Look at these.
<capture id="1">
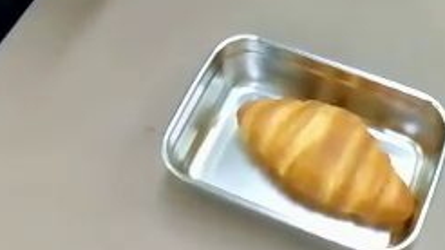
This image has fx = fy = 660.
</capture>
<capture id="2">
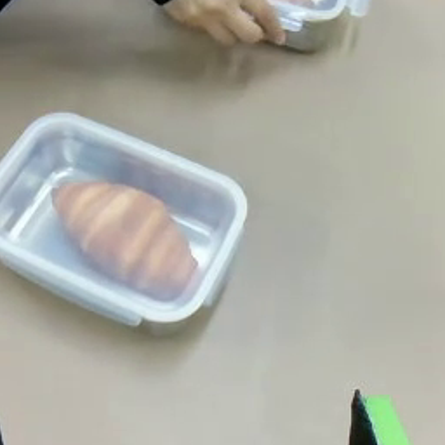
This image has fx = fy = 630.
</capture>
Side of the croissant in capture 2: left.
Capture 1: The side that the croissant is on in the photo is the right.
